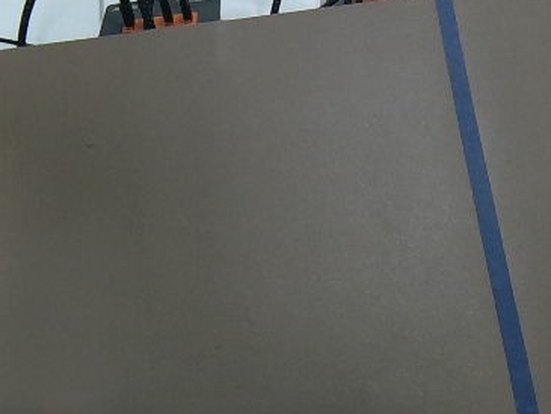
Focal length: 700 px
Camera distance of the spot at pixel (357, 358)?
Approximately 337 millimetres.
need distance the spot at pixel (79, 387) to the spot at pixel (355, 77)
Around 231 millimetres, point to point.
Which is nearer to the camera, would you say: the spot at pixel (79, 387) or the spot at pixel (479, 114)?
Closer: the spot at pixel (79, 387)
